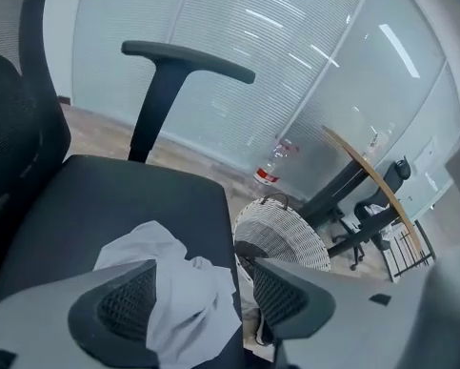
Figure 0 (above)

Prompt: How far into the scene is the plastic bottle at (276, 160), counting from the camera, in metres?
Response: 1.138 meters

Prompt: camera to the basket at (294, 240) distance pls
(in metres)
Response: 0.633 meters

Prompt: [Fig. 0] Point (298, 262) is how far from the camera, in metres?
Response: 0.607 meters

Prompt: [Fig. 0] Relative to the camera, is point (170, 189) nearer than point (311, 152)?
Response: yes

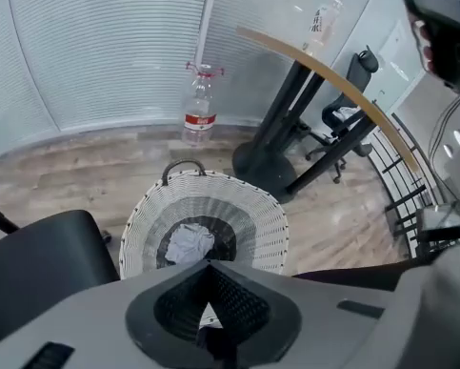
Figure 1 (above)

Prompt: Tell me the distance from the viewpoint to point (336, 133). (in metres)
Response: 1.261 meters

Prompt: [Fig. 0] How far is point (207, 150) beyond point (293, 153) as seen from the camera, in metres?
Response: 0.241 meters

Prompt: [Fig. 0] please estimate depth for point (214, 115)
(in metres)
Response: 1.144 meters

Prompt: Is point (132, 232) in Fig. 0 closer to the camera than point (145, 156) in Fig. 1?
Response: yes

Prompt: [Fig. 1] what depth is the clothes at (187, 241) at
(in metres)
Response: 0.589 meters

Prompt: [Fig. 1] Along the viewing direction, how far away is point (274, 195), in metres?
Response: 0.977 meters

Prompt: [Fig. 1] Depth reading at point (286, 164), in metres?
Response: 1.193 meters

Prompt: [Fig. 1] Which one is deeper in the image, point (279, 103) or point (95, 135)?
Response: point (95, 135)

